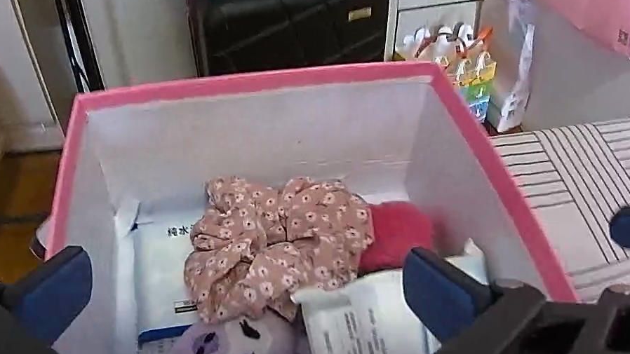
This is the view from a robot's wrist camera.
Q1. Suppose the black suitcase at pixel (318, 17) doesn't move. Would the pink-rimmed box at pixel (393, 131) have to travel farther from the camera or closer to the camera to reach it?
A: closer B: farther
A1. B

Q2. At a 1.8 in opening, is the pink floral cloth at pixel (260, 242) too wide for the gripper fingers?
A: Yes B: No
A2. A

Q3. Which side of the image would the pink floral cloth at pixel (260, 242) move toward on its way to the pink-rimmed box at pixel (393, 131), the left or the right?
A: left B: right
A3. B

